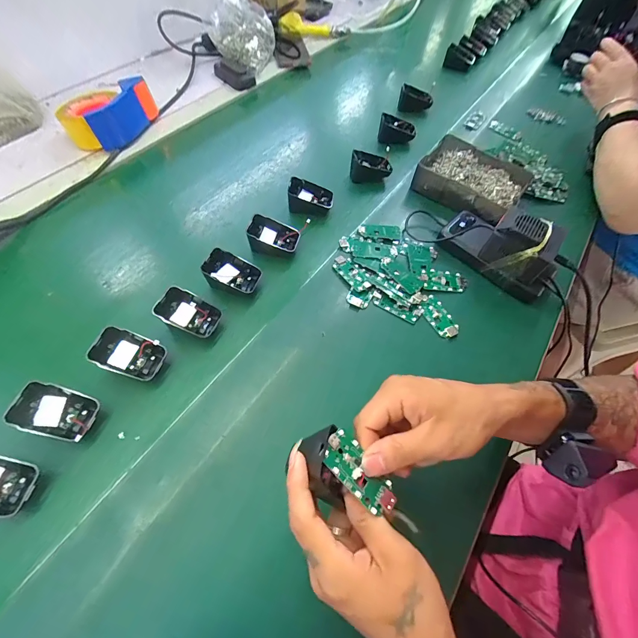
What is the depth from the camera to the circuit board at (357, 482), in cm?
24.7
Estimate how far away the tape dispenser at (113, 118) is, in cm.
60.4
